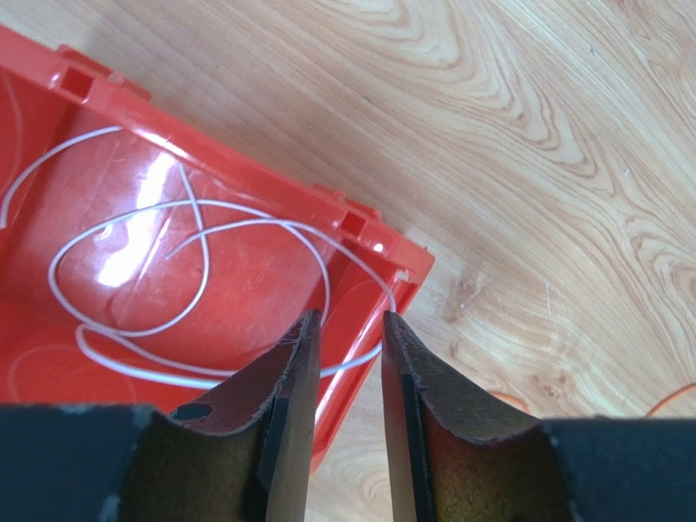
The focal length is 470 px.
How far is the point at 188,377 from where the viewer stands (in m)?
0.233

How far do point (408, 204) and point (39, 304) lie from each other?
18.0 centimetres

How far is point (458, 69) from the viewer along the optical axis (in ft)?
0.755

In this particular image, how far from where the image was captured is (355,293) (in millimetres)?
218

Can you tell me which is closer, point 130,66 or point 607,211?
point 130,66

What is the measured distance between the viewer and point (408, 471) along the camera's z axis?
82 mm

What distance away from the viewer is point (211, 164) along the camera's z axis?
0.144 meters

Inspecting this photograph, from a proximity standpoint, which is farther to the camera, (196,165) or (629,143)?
(629,143)

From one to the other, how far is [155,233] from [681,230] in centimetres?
29.6

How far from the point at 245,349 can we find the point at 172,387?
39 millimetres

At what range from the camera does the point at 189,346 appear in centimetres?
23.1

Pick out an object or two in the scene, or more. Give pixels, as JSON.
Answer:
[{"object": "looped white cable", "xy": [199, 234]}]

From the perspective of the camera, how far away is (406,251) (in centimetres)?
17.3

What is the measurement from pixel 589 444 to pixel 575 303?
0.890 ft

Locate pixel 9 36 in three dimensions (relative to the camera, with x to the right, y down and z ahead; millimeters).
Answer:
(-89, -59, 124)

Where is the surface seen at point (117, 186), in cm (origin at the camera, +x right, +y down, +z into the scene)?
(-10.2, -3.3, 20.8)

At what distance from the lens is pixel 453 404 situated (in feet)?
0.256

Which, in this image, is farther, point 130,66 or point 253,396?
point 130,66
